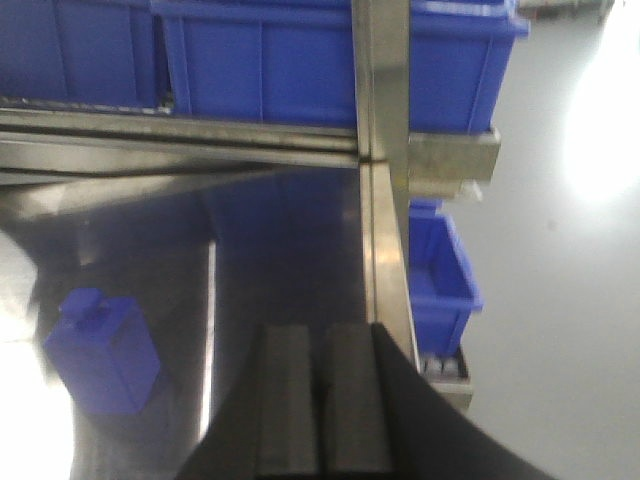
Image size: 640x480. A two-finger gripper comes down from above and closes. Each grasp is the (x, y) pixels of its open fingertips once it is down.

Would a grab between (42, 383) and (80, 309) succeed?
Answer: Yes

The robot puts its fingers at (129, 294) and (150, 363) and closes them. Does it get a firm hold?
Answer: No

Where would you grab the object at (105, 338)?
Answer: [[52, 378], [142, 295]]

